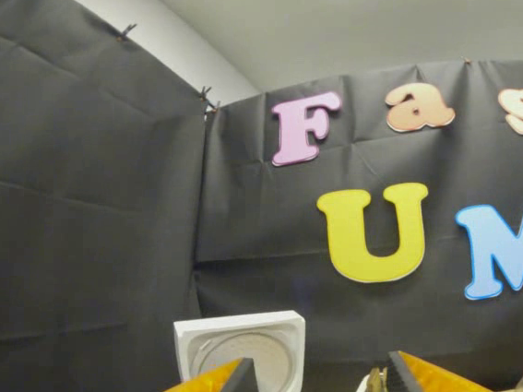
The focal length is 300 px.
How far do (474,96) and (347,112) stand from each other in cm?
50.7

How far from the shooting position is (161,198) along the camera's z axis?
109.2 centimetres

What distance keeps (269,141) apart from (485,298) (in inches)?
40.77

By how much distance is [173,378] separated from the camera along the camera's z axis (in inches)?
32.43

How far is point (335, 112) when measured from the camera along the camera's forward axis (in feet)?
3.707

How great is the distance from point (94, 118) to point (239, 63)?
2589mm

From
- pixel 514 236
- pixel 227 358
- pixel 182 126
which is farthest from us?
pixel 182 126

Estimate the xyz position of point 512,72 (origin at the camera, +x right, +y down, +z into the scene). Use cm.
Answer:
(95.3, -63.2, 77.0)

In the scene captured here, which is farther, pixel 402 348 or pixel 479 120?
pixel 479 120

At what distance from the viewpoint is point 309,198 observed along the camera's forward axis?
1.007 metres

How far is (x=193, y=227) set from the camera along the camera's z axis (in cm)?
120.0

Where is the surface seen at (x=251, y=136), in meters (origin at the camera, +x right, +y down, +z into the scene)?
(-0.051, -0.295, 1.281)

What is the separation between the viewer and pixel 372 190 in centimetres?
90.1

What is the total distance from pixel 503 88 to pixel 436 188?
590mm

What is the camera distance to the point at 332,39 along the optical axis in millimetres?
2427

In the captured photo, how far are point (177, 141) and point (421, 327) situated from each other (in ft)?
4.028

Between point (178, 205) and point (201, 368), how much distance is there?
0.825m

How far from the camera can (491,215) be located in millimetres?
676

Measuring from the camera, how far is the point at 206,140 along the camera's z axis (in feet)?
4.626

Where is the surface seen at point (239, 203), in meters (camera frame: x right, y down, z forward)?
(-0.088, 0.031, 1.154)

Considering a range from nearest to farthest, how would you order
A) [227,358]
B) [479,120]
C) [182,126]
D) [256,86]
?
[227,358], [479,120], [182,126], [256,86]

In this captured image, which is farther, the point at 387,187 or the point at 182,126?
the point at 182,126
